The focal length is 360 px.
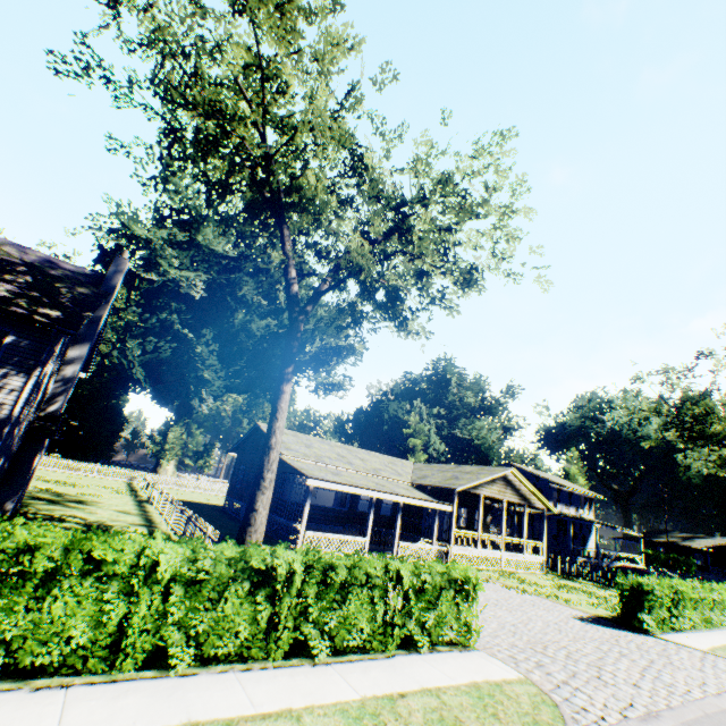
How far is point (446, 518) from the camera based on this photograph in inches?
1130

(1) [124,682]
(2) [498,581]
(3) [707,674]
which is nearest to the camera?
(1) [124,682]

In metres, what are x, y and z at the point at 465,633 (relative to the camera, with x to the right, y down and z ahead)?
(2.48, 6.53, 8.77)

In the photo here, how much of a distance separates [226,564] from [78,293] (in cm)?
1578

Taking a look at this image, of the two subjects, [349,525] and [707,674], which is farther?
[349,525]

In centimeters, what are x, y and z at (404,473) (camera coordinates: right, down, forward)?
(322, 861, 2827)

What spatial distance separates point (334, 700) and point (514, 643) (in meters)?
6.86

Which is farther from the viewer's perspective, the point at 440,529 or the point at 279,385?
the point at 440,529

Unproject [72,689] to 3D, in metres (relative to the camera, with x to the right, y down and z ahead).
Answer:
(-3.79, 4.25, 4.73)

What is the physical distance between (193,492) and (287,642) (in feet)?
129

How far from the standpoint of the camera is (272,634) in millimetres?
6453

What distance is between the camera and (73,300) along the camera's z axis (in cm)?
1548

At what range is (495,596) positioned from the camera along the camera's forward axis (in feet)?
51.7

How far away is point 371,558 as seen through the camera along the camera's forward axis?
800 centimetres

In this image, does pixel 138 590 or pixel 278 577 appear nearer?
pixel 138 590

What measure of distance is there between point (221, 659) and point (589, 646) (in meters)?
11.0

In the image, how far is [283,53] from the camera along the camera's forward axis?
376 inches

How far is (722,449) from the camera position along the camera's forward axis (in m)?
72.2

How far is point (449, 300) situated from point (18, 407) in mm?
15751

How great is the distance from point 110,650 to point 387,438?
5722 cm

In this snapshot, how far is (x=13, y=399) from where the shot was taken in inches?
494

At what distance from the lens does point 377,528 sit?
83.2 ft

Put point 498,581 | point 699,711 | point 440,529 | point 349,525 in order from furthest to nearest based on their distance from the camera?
point 440,529 → point 349,525 → point 498,581 → point 699,711
